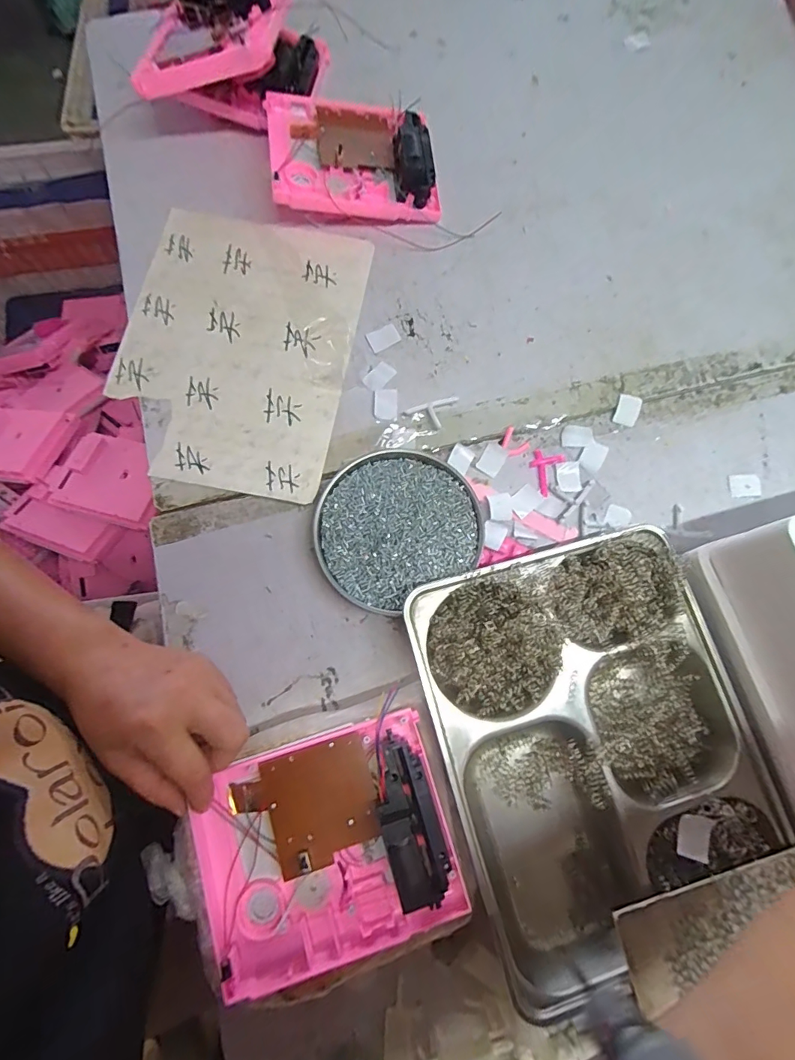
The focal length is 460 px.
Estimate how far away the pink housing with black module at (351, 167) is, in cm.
45.1
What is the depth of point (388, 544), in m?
0.374
